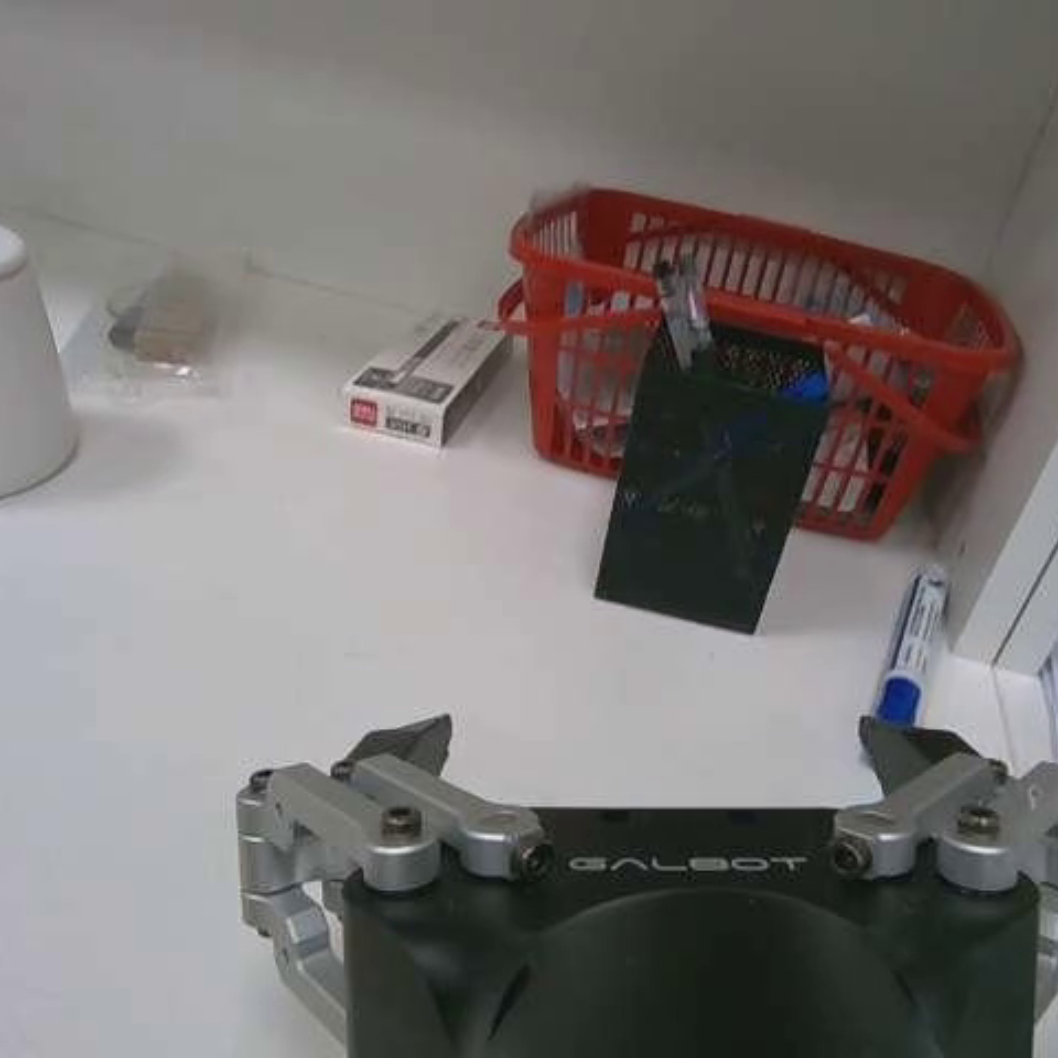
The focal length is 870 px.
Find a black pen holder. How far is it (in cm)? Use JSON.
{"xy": [713, 488], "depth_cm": 33.5}
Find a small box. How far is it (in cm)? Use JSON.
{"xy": [426, 380], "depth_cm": 47.5}
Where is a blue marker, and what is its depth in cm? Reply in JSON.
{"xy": [907, 651], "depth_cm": 37.4}
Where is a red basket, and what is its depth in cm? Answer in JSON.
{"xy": [926, 349], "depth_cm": 37.4}
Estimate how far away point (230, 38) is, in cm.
55.2
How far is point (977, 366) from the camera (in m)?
0.38
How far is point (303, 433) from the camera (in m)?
0.45
